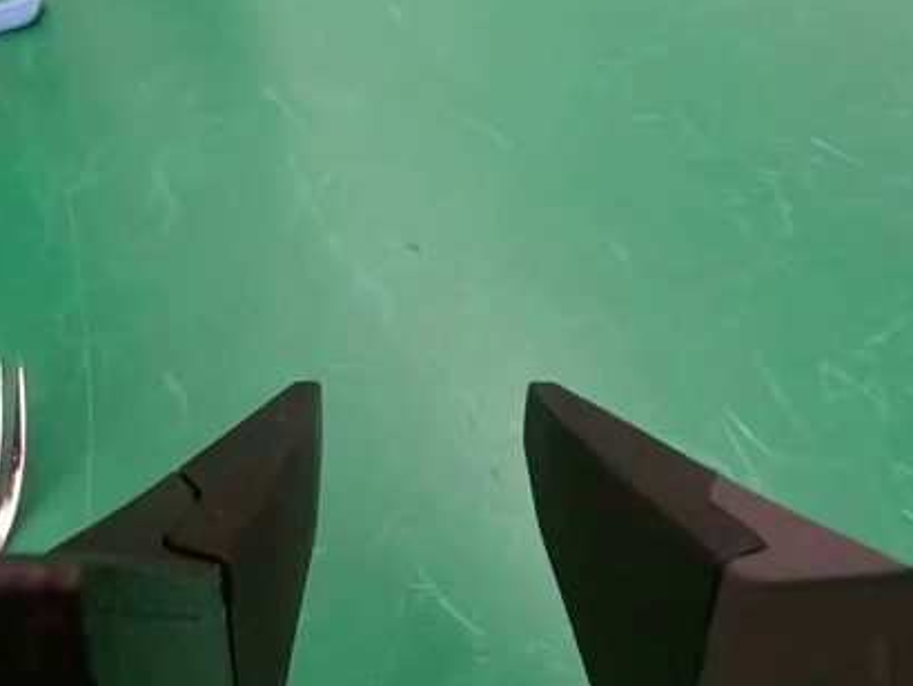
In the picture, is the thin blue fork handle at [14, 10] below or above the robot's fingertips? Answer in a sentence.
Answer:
In the picture, the thin blue fork handle at [14, 10] is above the robot's fingertips.
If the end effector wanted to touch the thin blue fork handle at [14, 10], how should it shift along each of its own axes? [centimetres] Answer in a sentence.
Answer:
You'd move 14.3 centimeters left, 6.0 centimeters up and 20.3 centimeters forward.
